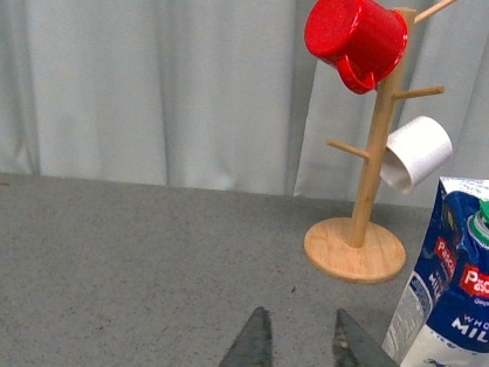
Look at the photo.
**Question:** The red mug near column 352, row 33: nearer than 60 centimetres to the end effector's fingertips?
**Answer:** Yes

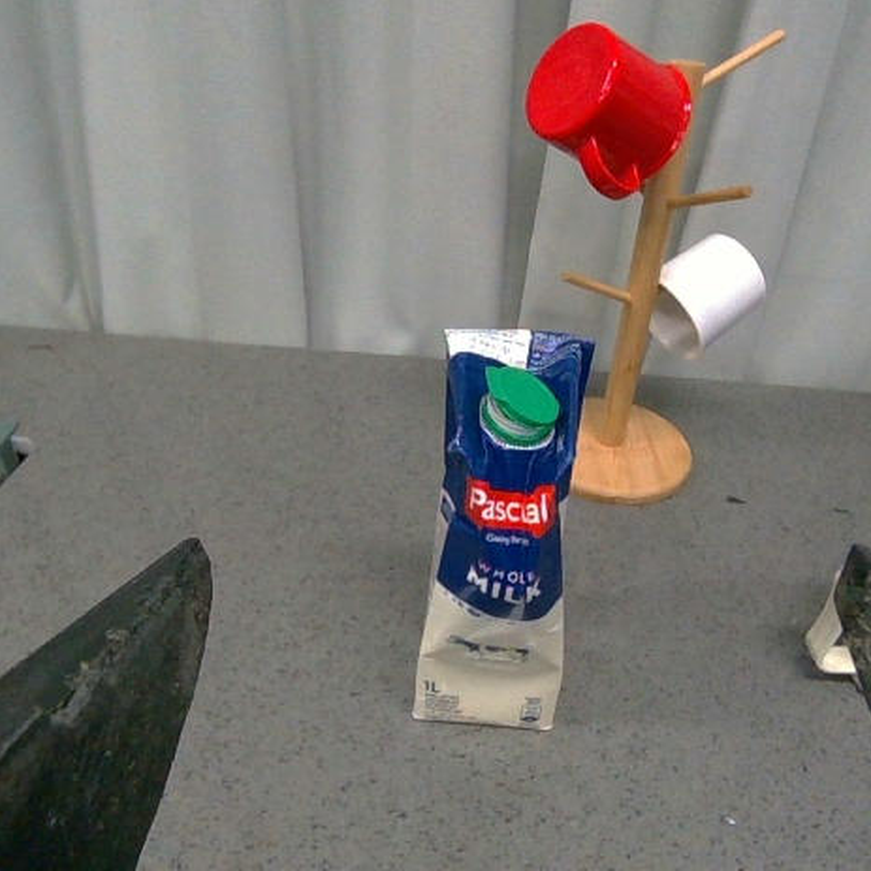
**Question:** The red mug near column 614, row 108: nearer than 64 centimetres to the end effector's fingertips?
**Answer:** Yes

